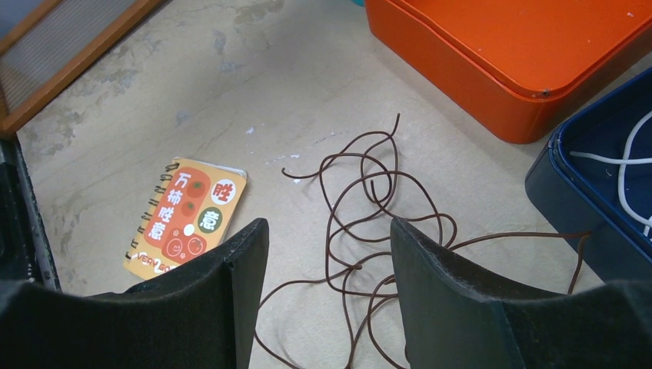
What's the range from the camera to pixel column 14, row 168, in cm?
38.5

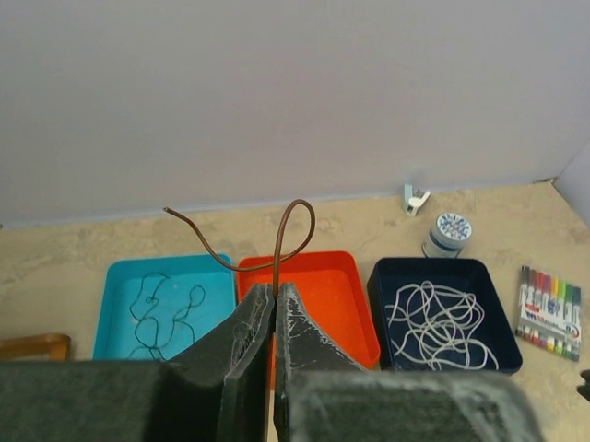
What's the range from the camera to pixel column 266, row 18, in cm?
49.6

